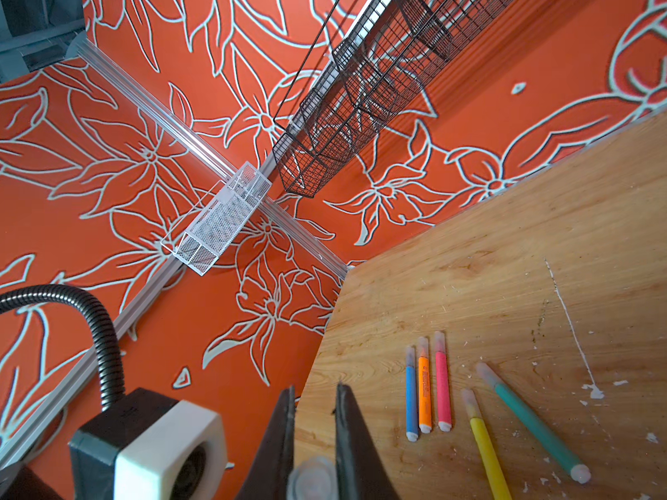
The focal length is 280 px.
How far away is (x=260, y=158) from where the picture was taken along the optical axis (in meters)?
0.752

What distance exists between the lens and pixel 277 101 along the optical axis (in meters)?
0.621

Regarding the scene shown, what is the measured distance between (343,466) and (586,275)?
0.418 meters

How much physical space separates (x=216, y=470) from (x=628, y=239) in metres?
0.458

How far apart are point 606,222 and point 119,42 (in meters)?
1.031

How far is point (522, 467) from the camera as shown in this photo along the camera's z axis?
0.967 ft

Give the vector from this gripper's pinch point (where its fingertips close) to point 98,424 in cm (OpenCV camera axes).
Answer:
(-8.1, 1.4, 0.6)

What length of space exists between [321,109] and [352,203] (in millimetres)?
256

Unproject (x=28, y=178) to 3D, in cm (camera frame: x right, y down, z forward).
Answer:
(-64.0, -14.1, 54.1)

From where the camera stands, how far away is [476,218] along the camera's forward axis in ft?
1.886

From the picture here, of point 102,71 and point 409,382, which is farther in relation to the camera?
point 102,71

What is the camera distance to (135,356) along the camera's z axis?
0.558m

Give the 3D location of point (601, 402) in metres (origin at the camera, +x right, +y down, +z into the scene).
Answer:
(0.246, 0.131, 0.280)

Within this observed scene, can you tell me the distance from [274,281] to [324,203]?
0.838 feet

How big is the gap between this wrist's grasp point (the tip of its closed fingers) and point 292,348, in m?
0.714

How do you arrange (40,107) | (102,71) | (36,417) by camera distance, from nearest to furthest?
1. (36,417)
2. (40,107)
3. (102,71)

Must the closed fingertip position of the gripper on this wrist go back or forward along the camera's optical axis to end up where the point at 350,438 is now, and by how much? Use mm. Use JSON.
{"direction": "back", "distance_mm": 27}

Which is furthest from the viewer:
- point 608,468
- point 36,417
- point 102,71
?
point 102,71

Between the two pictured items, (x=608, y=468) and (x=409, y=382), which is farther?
(x=409, y=382)

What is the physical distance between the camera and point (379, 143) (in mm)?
622

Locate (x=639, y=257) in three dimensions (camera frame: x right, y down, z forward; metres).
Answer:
(0.329, 0.007, 0.324)

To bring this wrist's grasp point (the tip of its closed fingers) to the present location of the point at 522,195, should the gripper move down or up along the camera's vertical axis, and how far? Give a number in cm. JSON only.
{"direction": "up", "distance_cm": 14.0}

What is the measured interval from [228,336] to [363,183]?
1.605 ft

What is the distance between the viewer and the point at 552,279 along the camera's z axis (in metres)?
0.384

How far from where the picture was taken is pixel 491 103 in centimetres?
50.1

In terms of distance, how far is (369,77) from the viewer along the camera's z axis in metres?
0.521
